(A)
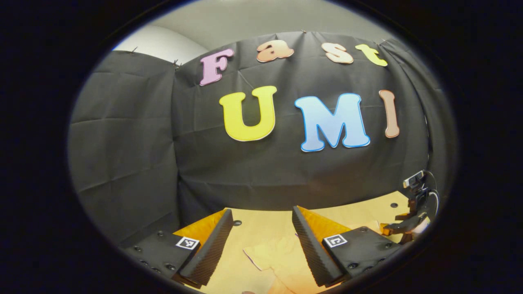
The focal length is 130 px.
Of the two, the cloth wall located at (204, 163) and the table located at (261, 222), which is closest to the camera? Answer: the table
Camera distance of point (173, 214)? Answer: 30 in
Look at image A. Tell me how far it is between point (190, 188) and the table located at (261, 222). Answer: 25 in
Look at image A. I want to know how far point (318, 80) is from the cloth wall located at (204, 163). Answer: 38 in
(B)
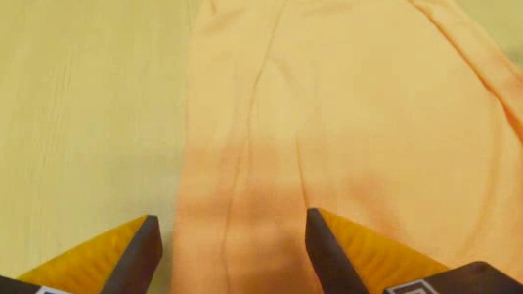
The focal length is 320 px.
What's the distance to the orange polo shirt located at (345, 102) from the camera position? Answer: 9 in
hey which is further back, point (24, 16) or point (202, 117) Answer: point (24, 16)
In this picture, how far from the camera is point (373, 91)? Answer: 9 in
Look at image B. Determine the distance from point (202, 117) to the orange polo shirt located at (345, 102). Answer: 4 in
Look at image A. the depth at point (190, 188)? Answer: 35 in
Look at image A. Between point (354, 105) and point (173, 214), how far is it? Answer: 60 in
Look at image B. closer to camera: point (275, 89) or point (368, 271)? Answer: point (368, 271)
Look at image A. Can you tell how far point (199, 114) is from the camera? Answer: 34 in
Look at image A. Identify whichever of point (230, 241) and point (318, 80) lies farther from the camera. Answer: point (318, 80)
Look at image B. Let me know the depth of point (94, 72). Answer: 10 in
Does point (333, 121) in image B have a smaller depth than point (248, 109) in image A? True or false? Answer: true
